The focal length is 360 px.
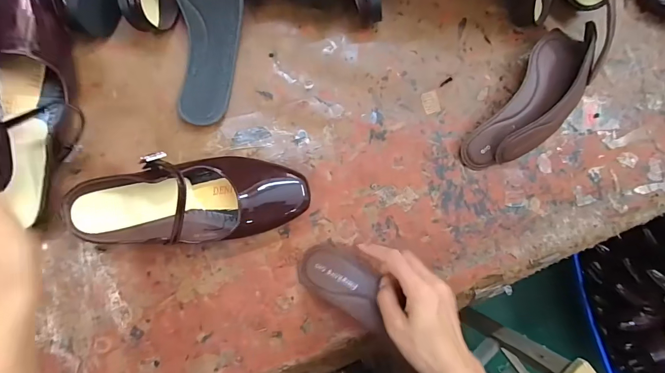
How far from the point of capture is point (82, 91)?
15.32 inches

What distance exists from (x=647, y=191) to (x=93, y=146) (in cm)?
68.6

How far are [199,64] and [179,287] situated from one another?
9.88 inches

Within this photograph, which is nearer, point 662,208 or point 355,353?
point 355,353

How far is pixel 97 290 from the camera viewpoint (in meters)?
0.38

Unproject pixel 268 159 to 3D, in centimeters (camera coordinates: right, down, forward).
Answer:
(-7.4, -3.1, 41.2)

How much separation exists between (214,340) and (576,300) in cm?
111.6

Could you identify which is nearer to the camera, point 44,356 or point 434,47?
point 44,356

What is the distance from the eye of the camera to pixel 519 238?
1.471 feet

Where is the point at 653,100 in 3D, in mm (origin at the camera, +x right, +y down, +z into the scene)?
(450, -121, 502)

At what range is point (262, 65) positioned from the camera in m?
0.43

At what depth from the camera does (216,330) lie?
1.262ft

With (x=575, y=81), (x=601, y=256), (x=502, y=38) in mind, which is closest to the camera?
(x=575, y=81)

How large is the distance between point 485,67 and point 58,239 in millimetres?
537

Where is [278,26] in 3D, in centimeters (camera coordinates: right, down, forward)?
(-6.5, -19.4, 43.3)

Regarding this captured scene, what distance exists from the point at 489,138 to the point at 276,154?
0.26 metres

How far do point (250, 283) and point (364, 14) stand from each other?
1.091 ft

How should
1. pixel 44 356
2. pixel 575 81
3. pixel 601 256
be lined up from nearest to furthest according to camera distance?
pixel 44 356
pixel 575 81
pixel 601 256

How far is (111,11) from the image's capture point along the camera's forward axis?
0.39 metres

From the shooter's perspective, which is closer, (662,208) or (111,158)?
(111,158)

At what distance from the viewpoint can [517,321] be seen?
47.58 inches

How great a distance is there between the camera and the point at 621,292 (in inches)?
37.82

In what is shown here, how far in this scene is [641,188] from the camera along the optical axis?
0.48m
